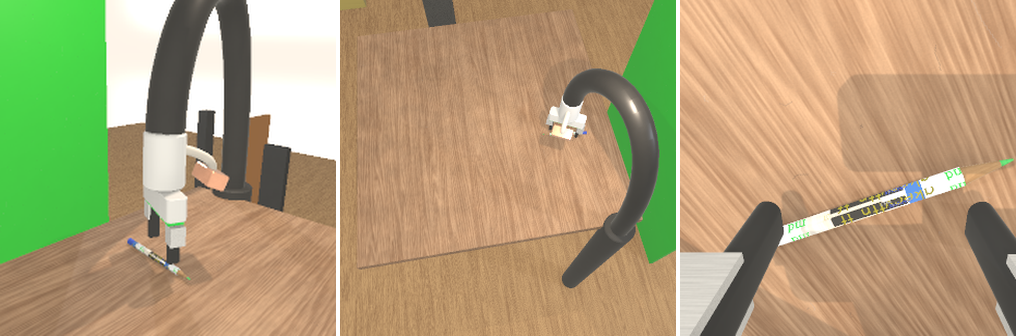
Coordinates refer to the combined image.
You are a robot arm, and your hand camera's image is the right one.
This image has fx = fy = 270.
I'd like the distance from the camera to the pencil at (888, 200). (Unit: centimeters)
12.6

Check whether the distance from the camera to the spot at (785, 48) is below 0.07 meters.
No.

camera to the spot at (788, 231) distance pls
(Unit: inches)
5.4

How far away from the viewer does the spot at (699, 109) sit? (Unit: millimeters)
124

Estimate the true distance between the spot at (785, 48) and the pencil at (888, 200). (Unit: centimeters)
7.9

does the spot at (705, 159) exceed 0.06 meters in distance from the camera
Yes.

